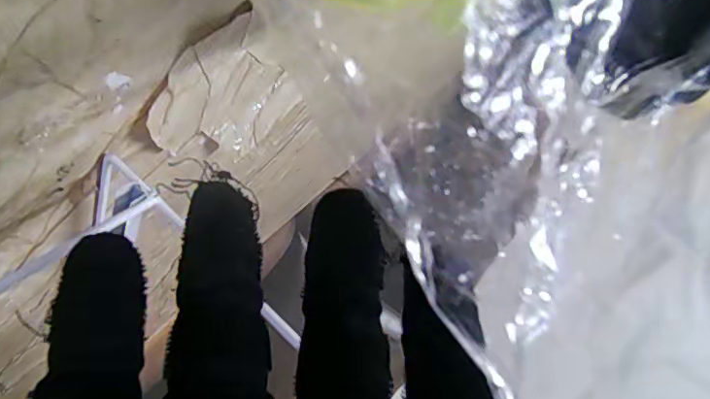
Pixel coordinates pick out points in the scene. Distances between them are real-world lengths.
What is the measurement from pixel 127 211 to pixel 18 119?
0.055 metres

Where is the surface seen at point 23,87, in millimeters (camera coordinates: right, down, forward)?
(-106, -36, 163)

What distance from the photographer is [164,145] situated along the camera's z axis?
0.842 feet

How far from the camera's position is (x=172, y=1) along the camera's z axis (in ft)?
0.639

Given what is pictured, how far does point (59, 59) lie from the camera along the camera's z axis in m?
0.167

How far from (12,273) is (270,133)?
0.625 ft

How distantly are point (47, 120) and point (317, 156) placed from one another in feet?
1.157

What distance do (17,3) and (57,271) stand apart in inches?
6.27

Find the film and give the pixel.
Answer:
(559, 223)

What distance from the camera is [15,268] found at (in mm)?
226

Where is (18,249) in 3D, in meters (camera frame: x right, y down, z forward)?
(-0.148, 0.022, 0.219)

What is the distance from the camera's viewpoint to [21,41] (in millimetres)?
151

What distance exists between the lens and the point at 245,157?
1.195 ft

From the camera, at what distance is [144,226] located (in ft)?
1.022

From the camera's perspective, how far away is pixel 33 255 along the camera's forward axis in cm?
23.3
